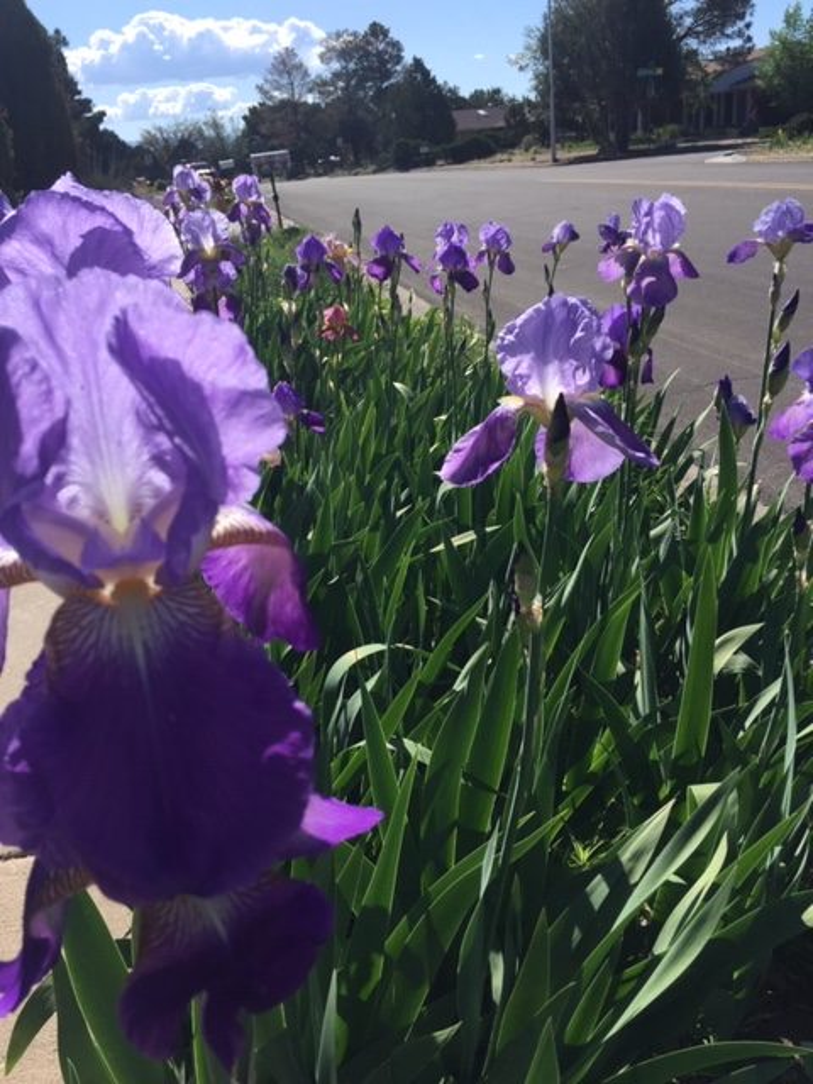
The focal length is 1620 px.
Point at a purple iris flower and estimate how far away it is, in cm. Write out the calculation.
Pixel: (539, 392)
Opposite edges: (473, 485), (588, 304)
Apparent span = √((588 - 473)² + (485 - 304)²) = 214 px
True span ≈ 11.0 cm
Distance = focal length · true span / apparent span = 1620 · 11.0 / 214 = 83.3 cm
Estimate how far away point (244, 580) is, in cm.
78.8
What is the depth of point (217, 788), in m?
0.781
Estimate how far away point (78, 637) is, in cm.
78.3
